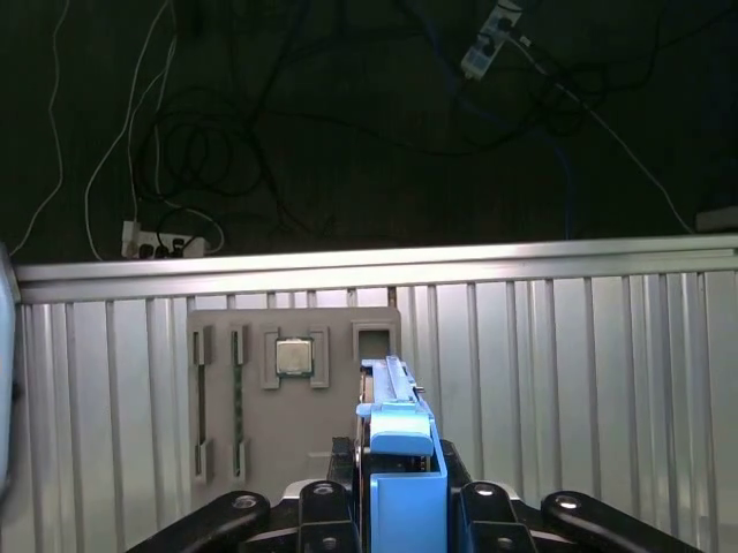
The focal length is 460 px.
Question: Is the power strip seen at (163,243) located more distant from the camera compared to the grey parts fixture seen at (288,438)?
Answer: yes

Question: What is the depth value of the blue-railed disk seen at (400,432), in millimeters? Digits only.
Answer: 135

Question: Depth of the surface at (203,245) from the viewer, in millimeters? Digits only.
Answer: 1271

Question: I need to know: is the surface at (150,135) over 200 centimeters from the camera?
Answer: no

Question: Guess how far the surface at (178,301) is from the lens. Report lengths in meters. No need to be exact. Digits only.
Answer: 0.45

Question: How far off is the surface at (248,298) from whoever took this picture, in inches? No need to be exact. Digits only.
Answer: 18

